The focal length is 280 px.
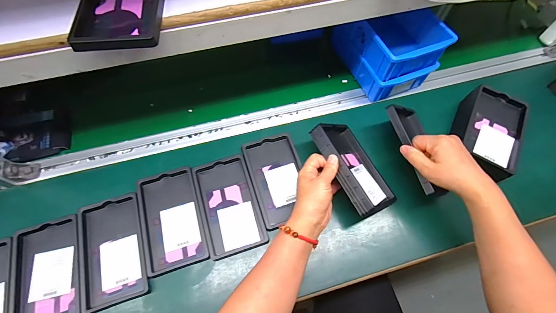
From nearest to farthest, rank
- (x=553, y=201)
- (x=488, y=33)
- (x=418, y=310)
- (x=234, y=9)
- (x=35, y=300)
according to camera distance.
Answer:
(x=234, y=9), (x=35, y=300), (x=553, y=201), (x=488, y=33), (x=418, y=310)

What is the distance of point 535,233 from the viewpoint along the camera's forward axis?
1.099m

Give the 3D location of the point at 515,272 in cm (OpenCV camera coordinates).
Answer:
(29.5, 14.4, 34.2)

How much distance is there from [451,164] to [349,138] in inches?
6.73

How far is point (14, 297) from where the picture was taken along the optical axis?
0.394 metres

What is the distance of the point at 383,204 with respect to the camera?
1.492ft

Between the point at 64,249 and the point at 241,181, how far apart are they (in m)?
0.294

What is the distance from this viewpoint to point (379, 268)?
0.426 metres

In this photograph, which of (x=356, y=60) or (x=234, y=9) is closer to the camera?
(x=234, y=9)

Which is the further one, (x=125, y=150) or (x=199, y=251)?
(x=125, y=150)

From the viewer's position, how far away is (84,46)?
0.305m

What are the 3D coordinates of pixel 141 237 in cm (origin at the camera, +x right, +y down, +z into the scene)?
(-21.6, 12.8, 43.6)

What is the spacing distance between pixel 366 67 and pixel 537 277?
0.398m

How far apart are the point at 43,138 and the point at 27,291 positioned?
0.253 meters

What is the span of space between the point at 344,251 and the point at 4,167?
22.58 inches

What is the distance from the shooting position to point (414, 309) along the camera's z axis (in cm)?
108.2

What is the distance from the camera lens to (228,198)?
1.542 feet

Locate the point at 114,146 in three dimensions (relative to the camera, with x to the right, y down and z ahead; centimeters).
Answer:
(-30.6, -1.9, 51.7)

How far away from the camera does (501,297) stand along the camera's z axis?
35.2 cm

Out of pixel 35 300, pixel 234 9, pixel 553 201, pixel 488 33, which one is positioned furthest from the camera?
pixel 488 33

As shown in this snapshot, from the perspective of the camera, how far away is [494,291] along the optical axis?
1.191ft

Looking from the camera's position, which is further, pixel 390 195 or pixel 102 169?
pixel 102 169

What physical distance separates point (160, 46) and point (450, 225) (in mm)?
500
